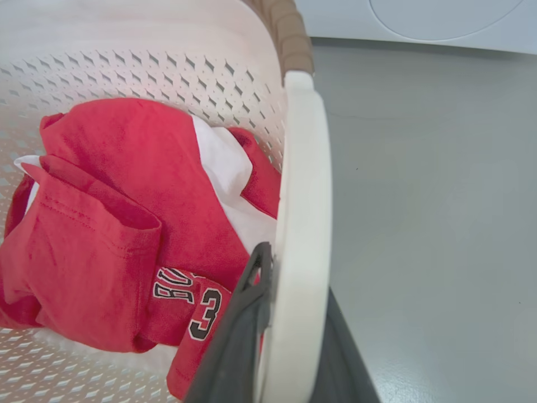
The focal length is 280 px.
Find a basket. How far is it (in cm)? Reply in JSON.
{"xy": [22, 57], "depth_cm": 16.1}
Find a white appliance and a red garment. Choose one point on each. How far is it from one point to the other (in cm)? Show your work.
White appliance: at (512, 26), depth: about 16.8 cm
Red garment: at (122, 256), depth: about 14.9 cm
Gap in the image plane: about 27.5 cm
Depth gap = 16.8 - 14.9 = 1.9 cm
Distance = sqrt(gap in the image plane^2 + depth gap^2) = sqrt(27.5^2 + 1.9^2) = 27.6 cm
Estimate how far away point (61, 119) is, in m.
0.176
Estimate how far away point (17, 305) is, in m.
0.179
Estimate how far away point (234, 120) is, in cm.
17.2
